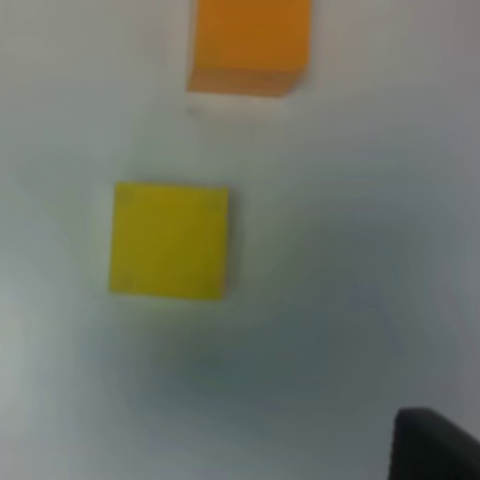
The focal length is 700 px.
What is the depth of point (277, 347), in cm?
28.4
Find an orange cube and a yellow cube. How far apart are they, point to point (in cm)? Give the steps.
Orange cube: at (250, 44), depth: about 25.0 cm
Yellow cube: at (167, 241), depth: about 24.5 cm
Offset in the image plane: about 7.6 cm
Depth offset = 25.0 - 24.5 = 0.5 cm
Straight-line distance = sqrt(offset in the image plane^2 + depth offset^2) = sqrt(7.6^2 + 0.5^2) = 7.6 cm
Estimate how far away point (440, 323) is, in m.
0.288
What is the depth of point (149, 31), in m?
0.289
